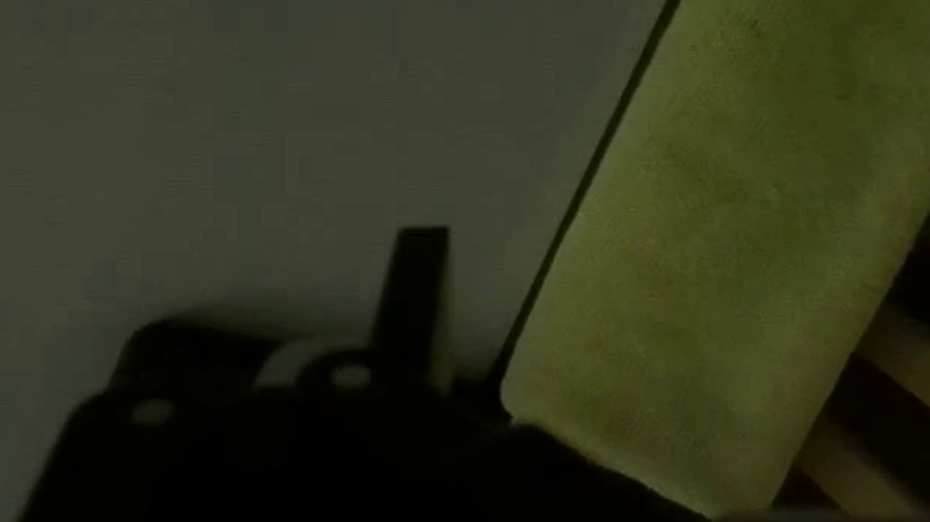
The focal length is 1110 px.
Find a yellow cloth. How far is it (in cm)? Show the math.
Pixel: (833, 49)
Opposite edges: (638, 85), (918, 227)
Apparent span = √((918 − 638)² + (227 − 85)²) = 314 px
Actual span ≈ 9.3 cm
Depth = focal length × actual span / apparent span = 1110 × 9.3 / 314 = 32.9 cm
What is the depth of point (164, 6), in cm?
27.2
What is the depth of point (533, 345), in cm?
33.6
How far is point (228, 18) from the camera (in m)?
0.279
